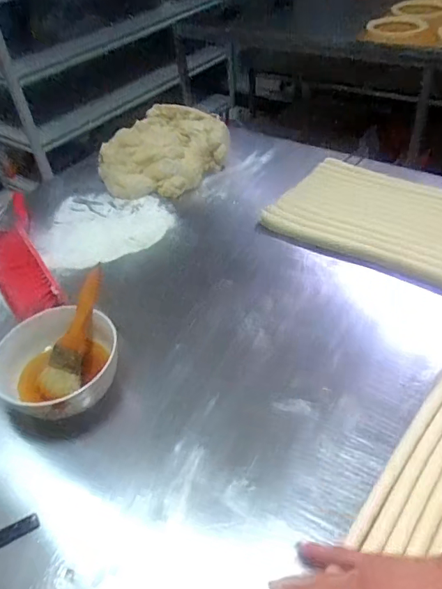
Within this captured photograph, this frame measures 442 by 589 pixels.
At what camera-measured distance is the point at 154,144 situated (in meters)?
0.975

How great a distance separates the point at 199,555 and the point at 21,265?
50.1cm

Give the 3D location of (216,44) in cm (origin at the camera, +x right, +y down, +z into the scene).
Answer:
(-2.0, -108.8, 205.7)

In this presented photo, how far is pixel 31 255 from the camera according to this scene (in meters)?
0.770

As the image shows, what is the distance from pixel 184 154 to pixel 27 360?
54.6 cm

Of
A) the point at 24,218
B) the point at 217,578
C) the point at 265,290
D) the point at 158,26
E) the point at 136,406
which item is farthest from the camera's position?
the point at 158,26

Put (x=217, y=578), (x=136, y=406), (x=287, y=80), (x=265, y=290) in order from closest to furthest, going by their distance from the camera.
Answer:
(x=217, y=578), (x=136, y=406), (x=265, y=290), (x=287, y=80)

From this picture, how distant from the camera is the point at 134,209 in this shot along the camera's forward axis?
3.056ft

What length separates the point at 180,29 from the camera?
173.8 centimetres

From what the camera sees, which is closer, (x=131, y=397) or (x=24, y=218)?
(x=131, y=397)

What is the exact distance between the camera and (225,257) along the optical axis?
0.759 metres

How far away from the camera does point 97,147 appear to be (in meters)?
1.017

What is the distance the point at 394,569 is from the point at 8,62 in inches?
69.48

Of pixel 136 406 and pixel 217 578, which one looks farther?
pixel 136 406

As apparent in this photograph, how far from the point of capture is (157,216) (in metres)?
0.912

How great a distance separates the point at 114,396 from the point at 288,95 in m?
2.211

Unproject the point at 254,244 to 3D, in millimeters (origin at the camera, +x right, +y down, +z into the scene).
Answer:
(54, -82, 768)

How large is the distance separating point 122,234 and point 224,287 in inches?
9.94

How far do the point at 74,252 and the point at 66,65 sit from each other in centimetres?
114.0

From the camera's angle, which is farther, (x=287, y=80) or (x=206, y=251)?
(x=287, y=80)

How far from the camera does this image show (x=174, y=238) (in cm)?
83.9

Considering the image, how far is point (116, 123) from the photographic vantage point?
6.373 feet

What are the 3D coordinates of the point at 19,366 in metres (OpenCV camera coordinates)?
(-0.251, 0.090, 0.592)
